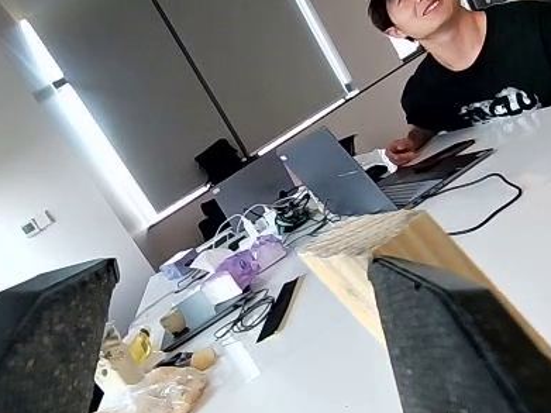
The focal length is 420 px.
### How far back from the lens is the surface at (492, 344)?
6.2 centimeters.

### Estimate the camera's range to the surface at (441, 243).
11.7 centimeters.

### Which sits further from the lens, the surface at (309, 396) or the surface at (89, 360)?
The surface at (309, 396).

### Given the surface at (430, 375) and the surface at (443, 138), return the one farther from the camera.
The surface at (443, 138).

